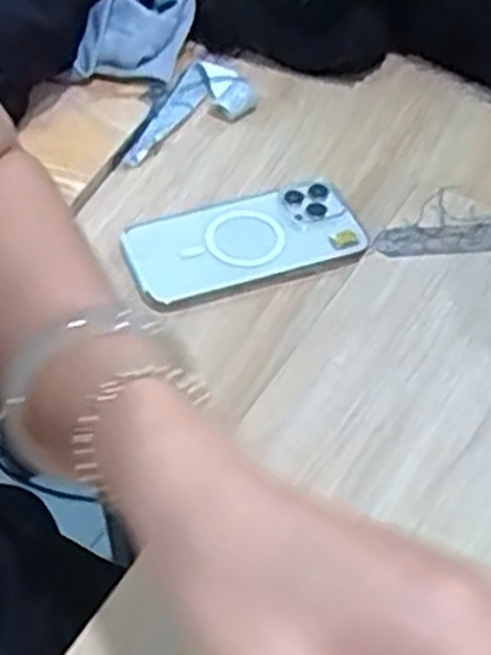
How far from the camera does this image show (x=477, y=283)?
549 mm

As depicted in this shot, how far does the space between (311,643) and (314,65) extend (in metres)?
0.628

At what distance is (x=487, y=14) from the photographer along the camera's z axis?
2.278ft

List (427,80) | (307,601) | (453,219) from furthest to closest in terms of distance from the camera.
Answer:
1. (427,80)
2. (453,219)
3. (307,601)

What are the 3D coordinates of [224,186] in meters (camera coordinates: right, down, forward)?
(-0.018, -0.103, 0.665)

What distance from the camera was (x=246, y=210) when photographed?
24.35 inches

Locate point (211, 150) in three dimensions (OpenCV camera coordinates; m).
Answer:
(-0.029, -0.135, 0.692)

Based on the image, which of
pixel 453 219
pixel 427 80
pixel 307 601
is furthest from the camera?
pixel 427 80

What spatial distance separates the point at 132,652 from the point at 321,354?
0.222m

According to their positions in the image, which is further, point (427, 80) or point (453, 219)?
point (427, 80)

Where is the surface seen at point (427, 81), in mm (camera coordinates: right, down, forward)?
(146, -196, 756)

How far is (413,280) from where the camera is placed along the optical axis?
540mm

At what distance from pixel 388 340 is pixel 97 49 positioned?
368 millimetres

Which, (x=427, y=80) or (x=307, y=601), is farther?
(x=427, y=80)

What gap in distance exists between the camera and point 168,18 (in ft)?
2.354

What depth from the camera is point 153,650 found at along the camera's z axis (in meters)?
0.369

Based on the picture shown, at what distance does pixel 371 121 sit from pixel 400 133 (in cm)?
2.5

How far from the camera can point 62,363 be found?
277 millimetres

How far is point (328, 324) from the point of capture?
20.73 inches

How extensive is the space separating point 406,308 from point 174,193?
21.2 centimetres

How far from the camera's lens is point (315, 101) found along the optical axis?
723mm

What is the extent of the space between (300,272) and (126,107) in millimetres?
218
